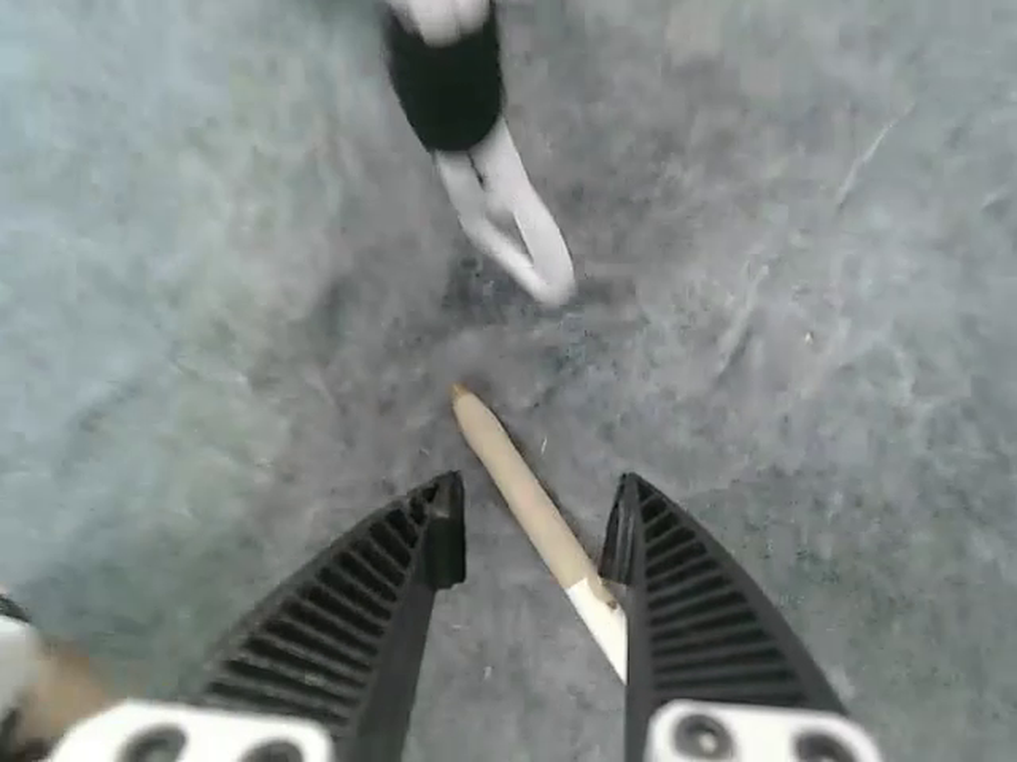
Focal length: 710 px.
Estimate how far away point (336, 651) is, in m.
0.090
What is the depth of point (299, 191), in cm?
23.2
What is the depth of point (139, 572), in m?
0.219
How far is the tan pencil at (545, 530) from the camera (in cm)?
19.5
